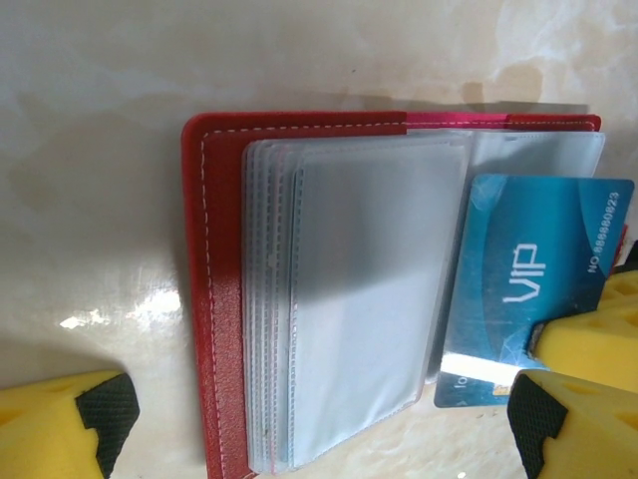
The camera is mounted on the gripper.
Query: Q: distance between pixel (20,284) and pixel (530,249), in cm?
Result: 13.5 centimetres.
Query: Q: distance between pixel (473,432) and pixel (561,303), in cm?
Result: 10.8 centimetres.
Query: Q: distance between pixel (267,253) and pixel (431,122), in cm?
Result: 6.1 centimetres.
Query: Taking pixel (267,253) as the closer one, how much farther is pixel (530,249), in cm?
Result: 3.6 centimetres.
Query: Which is at less depth: pixel (20,284) or pixel (431,122)?
Result: Pixel (20,284).
Query: Answer this for the image: pixel (473,432) closer to the camera than pixel (278,101)? Reply YES or NO.
Result: NO.
